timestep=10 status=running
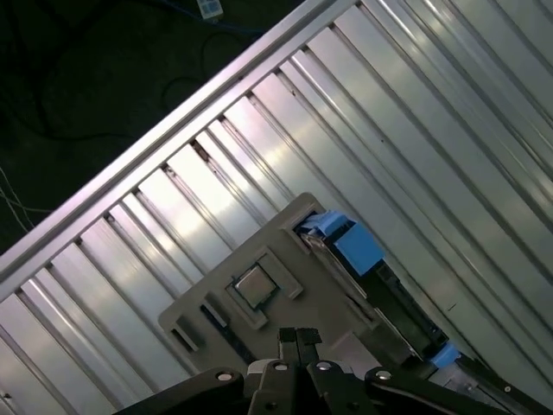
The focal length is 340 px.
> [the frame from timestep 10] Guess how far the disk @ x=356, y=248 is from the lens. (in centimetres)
About 20.9 cm from the camera.
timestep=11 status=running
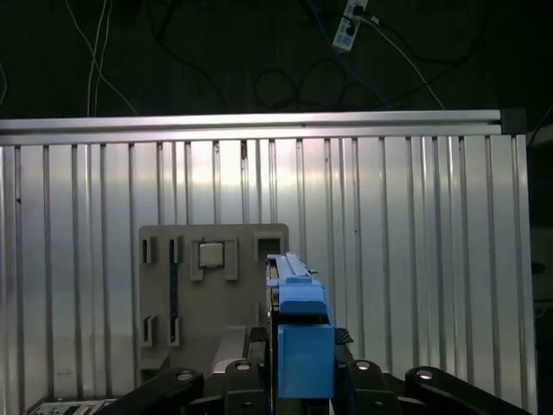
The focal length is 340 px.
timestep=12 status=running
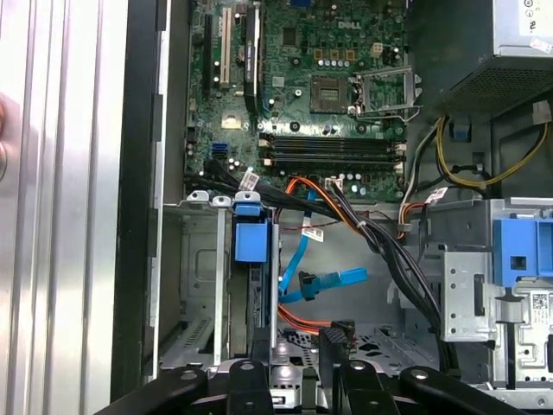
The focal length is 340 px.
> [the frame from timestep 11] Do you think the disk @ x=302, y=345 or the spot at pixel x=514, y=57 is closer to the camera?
Closer: the disk @ x=302, y=345
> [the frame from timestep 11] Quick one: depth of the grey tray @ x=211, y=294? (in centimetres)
It's 47.6 cm away.
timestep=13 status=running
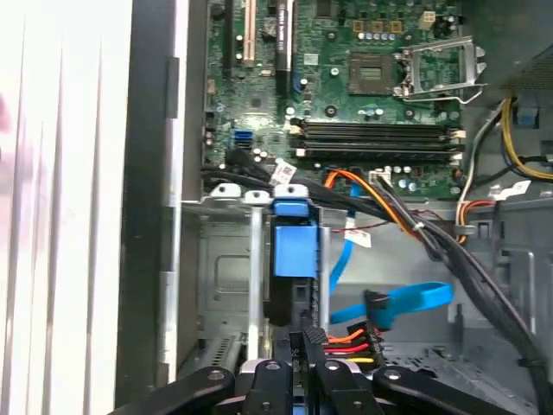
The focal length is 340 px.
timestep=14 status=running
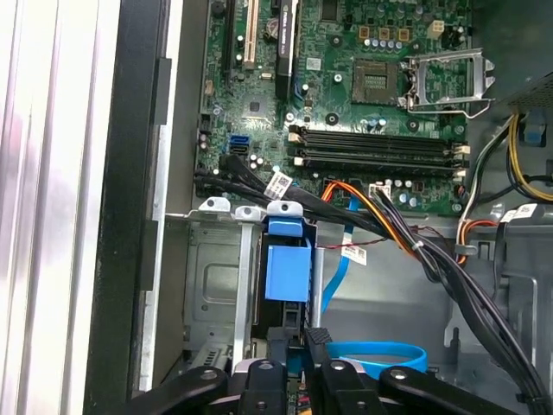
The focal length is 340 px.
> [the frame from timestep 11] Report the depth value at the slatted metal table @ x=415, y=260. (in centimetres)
Around 49.7 cm.
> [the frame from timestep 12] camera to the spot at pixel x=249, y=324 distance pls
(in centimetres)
About 23.6 cm.
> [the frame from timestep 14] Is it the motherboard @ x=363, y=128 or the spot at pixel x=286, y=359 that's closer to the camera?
the spot at pixel x=286, y=359
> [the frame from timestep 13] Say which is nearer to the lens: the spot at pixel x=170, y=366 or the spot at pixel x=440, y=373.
Going with the spot at pixel x=170, y=366.
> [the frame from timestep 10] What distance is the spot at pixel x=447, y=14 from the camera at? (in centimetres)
38.3 cm from the camera.
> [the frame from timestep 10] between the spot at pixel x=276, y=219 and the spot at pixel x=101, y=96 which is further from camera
The spot at pixel x=101, y=96 is farther.
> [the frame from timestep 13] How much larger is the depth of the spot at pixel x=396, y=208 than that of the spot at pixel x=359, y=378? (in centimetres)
Around 16.2 cm deeper.
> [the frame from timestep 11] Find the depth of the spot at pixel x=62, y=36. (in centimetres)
131.7 cm, roughly.
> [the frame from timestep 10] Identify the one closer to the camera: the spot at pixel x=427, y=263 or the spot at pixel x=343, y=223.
It looks like the spot at pixel x=343, y=223 is nearer.
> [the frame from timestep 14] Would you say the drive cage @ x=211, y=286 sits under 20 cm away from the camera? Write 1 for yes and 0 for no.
0
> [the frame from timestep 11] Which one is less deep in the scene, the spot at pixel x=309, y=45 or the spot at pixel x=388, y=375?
The spot at pixel x=388, y=375 is nearer.
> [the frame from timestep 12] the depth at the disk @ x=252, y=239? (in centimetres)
About 23.5 cm.
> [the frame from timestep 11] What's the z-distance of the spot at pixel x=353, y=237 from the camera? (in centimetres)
About 49.4 cm from the camera.
